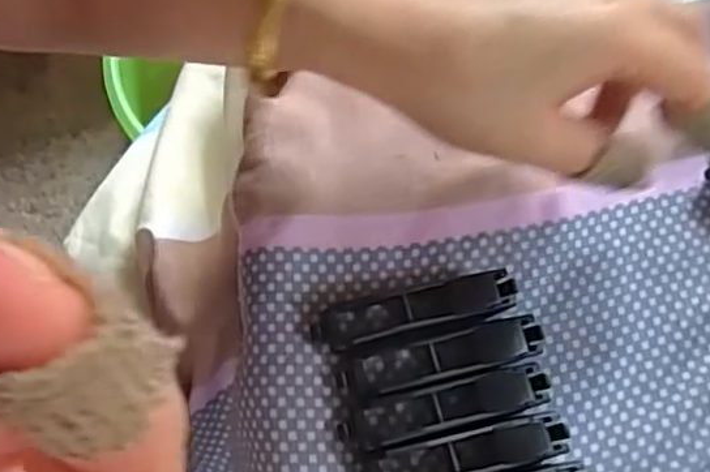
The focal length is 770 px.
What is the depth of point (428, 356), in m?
0.27
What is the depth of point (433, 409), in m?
0.27
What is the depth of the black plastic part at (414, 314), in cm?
28.6
